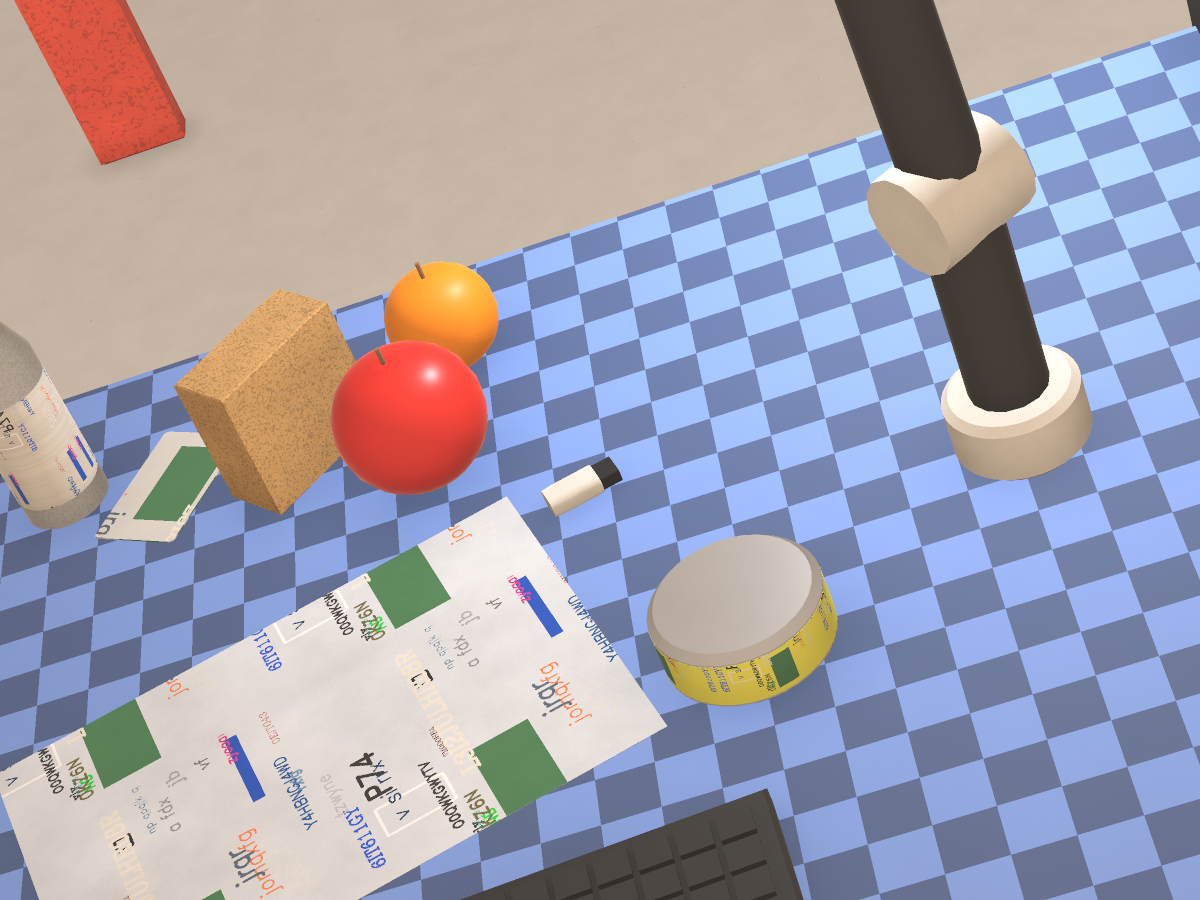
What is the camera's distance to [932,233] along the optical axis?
127.1 centimetres

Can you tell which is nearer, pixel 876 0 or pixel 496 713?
pixel 876 0

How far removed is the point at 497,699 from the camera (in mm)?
1367

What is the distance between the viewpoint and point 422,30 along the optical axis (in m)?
3.679

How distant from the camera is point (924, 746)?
1256mm

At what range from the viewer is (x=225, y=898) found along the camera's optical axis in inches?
52.13

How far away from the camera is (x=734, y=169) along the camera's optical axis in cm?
321.5

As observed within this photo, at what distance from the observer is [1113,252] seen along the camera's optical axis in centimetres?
147.2

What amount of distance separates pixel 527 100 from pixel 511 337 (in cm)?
191.8

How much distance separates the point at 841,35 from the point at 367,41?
26.96 inches

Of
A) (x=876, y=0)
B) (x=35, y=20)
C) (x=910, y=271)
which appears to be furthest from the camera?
(x=35, y=20)

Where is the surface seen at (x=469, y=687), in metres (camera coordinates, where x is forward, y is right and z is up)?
(1.379, -0.063, -0.115)

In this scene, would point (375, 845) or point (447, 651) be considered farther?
point (447, 651)

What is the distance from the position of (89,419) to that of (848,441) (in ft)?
1.578

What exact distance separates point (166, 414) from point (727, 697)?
1.550ft

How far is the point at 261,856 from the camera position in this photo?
133.7cm

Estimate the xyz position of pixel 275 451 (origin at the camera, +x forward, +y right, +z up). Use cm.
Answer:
(151.5, -17.3, -0.1)

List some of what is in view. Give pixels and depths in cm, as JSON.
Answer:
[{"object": "can", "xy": [742, 620], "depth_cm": 130.1}, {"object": "box", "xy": [270, 399], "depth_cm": 150.4}]
